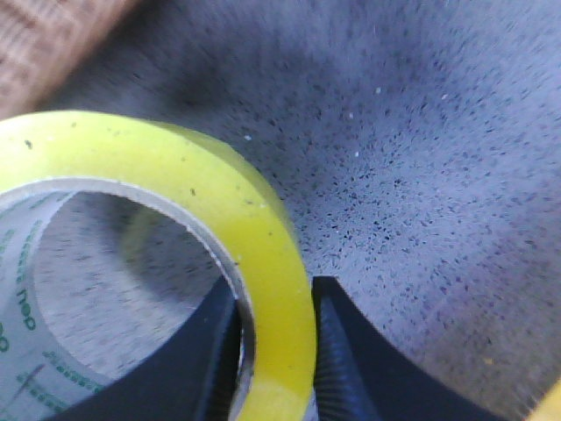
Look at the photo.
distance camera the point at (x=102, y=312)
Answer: Around 221 mm.
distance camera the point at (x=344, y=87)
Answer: Around 229 mm.
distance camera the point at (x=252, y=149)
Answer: Around 225 mm.
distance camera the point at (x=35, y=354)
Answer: Around 135 mm.
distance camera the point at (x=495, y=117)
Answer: Around 230 mm.
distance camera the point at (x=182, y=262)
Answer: Around 224 mm.
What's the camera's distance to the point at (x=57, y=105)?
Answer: Around 223 mm.
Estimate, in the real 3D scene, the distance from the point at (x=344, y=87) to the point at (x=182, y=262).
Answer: Around 125 mm.
